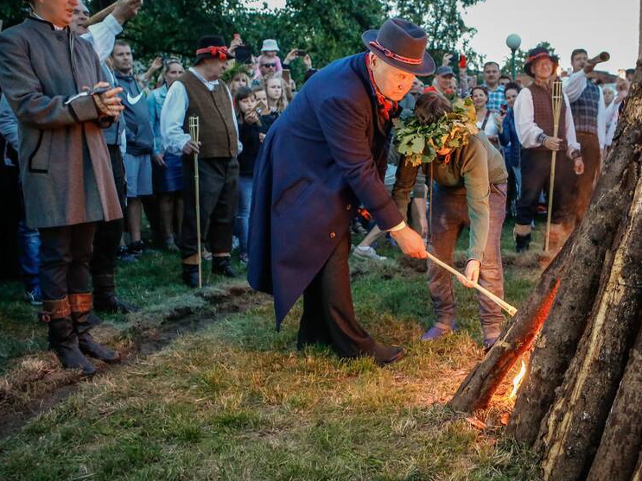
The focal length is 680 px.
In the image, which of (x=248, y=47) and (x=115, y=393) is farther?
(x=248, y=47)

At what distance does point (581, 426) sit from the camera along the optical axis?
113 inches

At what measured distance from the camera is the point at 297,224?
436cm

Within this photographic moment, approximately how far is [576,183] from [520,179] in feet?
3.46

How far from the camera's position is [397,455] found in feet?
10.9

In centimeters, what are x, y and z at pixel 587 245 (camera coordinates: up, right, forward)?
(-2, 124, 308)

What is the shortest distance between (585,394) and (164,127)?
5.60 metres

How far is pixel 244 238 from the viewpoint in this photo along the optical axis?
8697 mm

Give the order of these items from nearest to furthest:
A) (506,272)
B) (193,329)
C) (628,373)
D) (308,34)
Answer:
(628,373) → (193,329) → (506,272) → (308,34)

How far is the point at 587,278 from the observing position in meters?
3.06

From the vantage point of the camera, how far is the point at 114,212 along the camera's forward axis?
4664mm

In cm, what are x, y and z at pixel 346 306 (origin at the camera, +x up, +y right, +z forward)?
(-44, 18, 456)

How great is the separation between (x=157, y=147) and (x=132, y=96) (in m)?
0.90

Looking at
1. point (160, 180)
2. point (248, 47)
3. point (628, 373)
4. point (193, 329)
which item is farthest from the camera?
point (248, 47)

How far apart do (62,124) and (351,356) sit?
2.36 m

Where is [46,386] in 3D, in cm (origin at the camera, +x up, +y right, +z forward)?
(-90, -170, 434)

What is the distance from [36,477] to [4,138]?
3.91 metres

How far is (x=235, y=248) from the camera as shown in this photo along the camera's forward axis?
30.8 feet

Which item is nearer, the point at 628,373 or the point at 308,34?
the point at 628,373

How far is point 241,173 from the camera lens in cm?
876

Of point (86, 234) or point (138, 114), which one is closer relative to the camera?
point (86, 234)

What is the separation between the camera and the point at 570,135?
8.33 m

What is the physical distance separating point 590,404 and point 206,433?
76.9 inches
